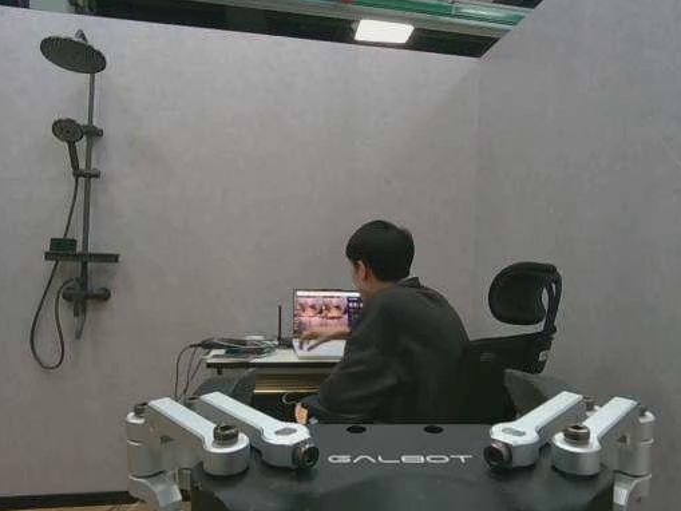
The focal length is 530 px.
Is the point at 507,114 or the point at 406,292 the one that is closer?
the point at 406,292

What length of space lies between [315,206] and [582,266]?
122.2 centimetres

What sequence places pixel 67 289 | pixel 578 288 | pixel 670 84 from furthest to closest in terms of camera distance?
pixel 67 289 > pixel 578 288 > pixel 670 84

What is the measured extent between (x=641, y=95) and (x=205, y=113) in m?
1.75

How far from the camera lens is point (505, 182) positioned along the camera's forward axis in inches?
90.15

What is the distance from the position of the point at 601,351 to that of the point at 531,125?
95.2 cm

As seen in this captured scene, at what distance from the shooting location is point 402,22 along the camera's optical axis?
13.921 feet

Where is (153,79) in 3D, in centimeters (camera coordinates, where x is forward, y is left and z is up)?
(235.7, 83.4, 78.7)

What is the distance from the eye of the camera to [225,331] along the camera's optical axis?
2.40 metres

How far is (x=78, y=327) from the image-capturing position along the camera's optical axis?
225.6 centimetres

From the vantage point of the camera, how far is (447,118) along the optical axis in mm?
2573

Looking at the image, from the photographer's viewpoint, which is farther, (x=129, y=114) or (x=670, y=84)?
(x=129, y=114)

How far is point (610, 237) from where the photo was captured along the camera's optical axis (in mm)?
1586

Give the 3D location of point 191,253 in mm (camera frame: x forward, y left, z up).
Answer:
(2381, 667, 10)

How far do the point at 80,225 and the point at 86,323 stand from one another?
42.7 centimetres

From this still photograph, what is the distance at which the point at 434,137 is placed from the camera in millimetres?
2563

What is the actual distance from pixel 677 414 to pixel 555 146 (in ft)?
3.31

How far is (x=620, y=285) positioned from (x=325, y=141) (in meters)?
1.45

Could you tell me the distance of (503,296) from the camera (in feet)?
4.14

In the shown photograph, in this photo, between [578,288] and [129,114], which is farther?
[129,114]

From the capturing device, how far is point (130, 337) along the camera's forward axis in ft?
7.67

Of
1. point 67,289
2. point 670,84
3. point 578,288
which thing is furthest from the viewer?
point 67,289

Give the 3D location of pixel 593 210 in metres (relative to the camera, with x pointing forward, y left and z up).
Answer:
(1.673, -0.824, 0.147)
